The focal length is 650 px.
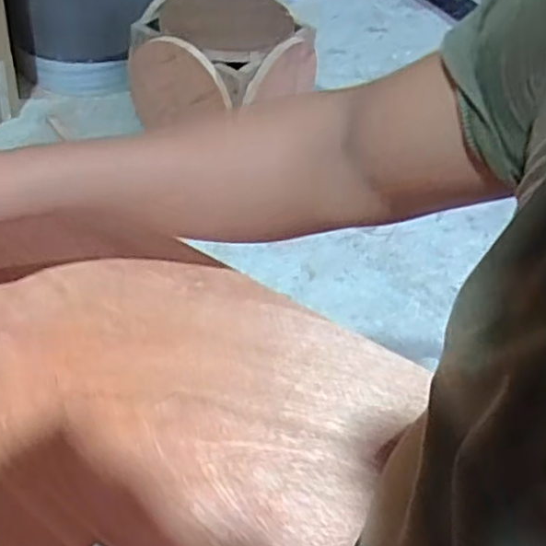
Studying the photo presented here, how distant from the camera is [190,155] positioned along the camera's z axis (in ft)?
1.525

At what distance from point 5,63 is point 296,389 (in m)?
1.225

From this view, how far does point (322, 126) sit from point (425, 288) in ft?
3.040

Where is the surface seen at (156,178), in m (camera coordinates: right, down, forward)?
(-0.083, -0.066, 0.463)

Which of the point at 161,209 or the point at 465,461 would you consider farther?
the point at 161,209

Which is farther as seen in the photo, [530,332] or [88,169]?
[88,169]

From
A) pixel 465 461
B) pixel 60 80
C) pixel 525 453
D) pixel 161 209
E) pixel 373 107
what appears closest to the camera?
pixel 525 453

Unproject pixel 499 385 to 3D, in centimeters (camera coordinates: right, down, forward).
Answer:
(9.0, 4.6, 26.2)

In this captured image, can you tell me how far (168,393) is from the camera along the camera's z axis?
445mm

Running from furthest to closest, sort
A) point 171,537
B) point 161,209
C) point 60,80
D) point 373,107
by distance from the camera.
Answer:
1. point 60,80
2. point 161,209
3. point 373,107
4. point 171,537

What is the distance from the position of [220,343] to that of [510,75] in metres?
0.263

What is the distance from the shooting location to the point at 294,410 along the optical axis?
451mm

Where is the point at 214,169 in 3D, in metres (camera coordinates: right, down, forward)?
(-0.042, -0.071, 0.464)

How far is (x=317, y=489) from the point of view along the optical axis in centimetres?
41.1

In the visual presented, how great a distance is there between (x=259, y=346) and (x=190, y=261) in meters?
0.101

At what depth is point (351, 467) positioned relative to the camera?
42.6 cm

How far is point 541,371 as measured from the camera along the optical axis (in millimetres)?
246

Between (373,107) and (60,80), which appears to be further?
(60,80)

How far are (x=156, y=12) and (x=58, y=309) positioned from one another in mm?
1085

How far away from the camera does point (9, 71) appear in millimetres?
1429

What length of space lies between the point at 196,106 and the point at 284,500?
43.27 inches

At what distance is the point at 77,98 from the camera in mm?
1618

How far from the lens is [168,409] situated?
437 mm
